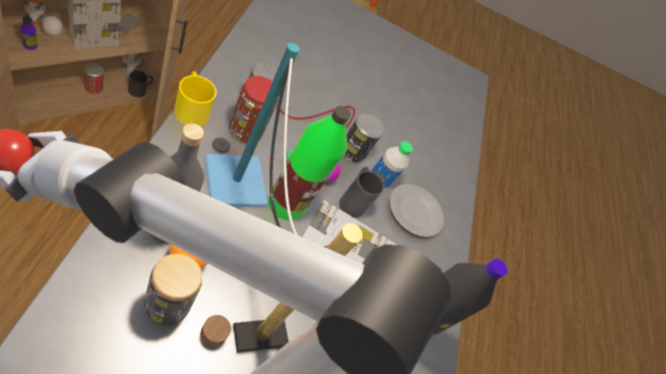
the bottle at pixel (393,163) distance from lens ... 117cm.
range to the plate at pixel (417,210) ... 125cm.
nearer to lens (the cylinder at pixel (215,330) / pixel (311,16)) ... The cylinder at pixel (215,330).
